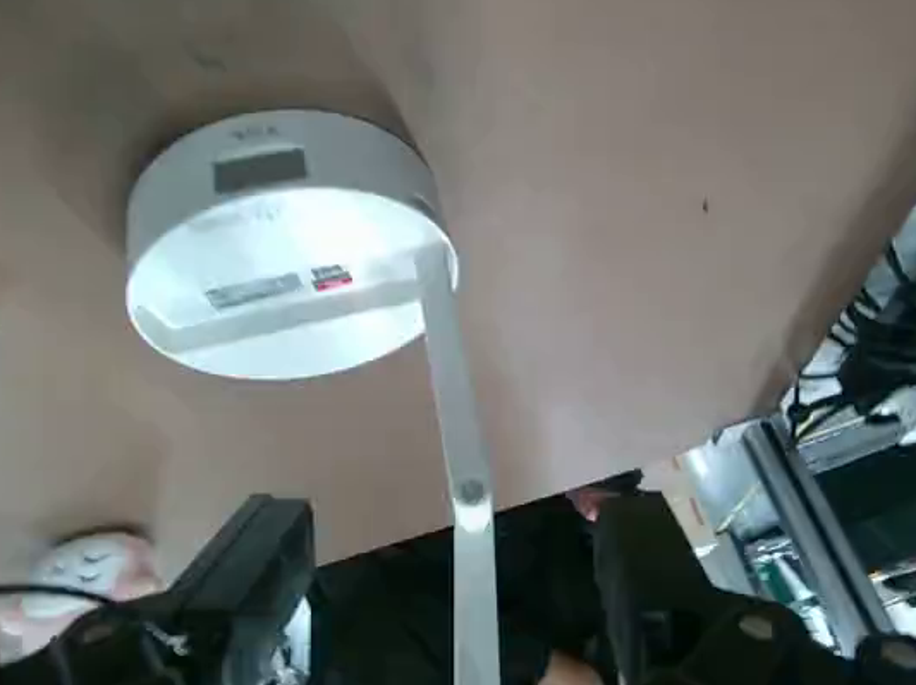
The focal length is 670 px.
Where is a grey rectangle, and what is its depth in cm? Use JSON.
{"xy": [274, 167], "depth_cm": 20.4}
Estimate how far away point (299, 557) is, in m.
0.126
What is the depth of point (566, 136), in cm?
26.5
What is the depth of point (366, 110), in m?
0.228
